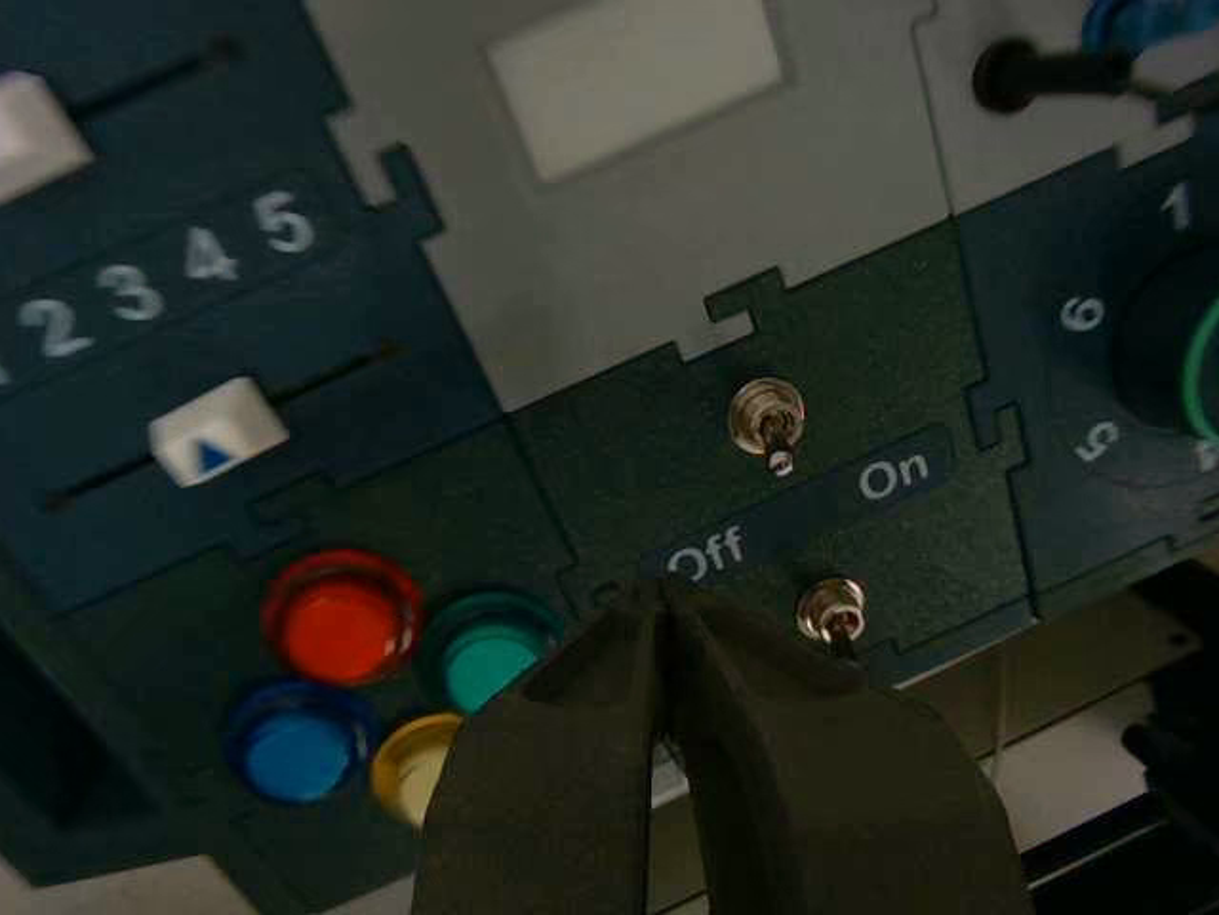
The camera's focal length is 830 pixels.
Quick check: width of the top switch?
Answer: Something like 1.5 cm.
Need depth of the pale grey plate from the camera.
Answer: Maybe 14.7 cm.
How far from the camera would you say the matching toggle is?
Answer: 19.0 cm or so.
